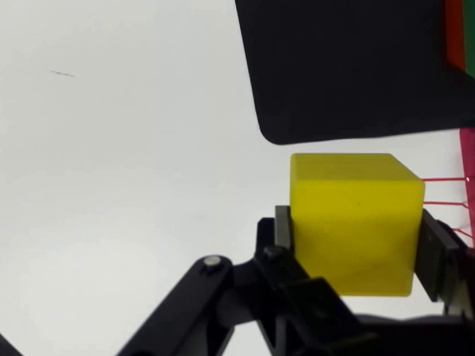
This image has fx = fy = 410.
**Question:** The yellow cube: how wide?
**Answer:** 48 millimetres

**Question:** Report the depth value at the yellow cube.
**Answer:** 156 millimetres

